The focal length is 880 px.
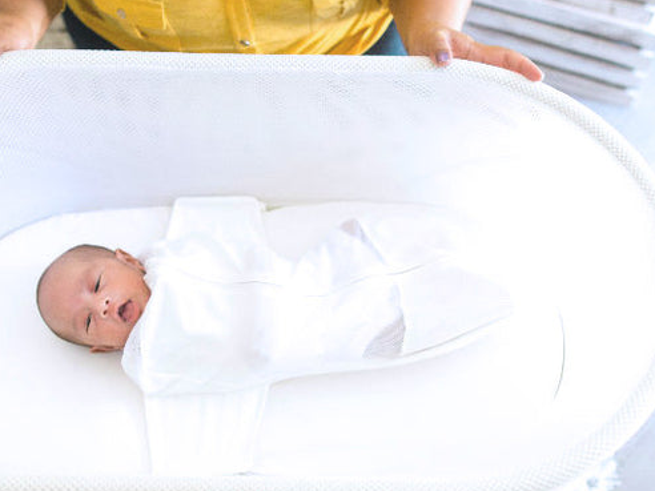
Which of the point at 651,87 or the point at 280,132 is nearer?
the point at 280,132

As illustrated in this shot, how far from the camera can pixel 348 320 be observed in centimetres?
97

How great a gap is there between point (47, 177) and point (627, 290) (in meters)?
0.67

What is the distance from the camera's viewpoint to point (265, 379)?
97 cm

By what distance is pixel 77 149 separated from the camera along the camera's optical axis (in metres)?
1.03

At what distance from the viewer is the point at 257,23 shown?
938 mm

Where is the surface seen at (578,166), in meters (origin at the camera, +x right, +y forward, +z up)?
(0.26, 0.91, 0.08)

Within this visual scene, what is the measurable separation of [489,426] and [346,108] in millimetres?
374

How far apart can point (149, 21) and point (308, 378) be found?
42 centimetres

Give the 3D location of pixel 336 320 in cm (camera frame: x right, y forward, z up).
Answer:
(1, 97, -8)

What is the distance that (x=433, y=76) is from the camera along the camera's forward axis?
90cm

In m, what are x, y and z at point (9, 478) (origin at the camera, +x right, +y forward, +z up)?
(-0.24, 0.69, -0.18)

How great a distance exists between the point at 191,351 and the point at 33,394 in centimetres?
18

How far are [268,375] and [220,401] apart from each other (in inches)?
2.3

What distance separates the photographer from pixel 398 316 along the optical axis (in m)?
0.97

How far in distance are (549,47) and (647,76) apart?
0.19 m

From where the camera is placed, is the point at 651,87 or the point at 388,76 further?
the point at 651,87

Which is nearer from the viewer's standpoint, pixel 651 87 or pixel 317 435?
pixel 317 435

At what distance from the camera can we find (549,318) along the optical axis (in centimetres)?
99

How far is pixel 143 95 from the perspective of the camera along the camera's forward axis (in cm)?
95

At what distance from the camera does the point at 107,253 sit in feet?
3.36
